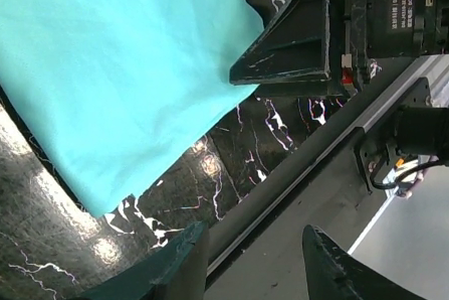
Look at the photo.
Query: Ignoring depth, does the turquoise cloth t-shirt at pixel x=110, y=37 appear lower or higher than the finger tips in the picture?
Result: Higher.
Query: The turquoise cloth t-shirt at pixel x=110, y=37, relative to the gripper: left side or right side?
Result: Left.
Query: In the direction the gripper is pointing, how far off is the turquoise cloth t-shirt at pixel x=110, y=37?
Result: 14.6 centimeters.
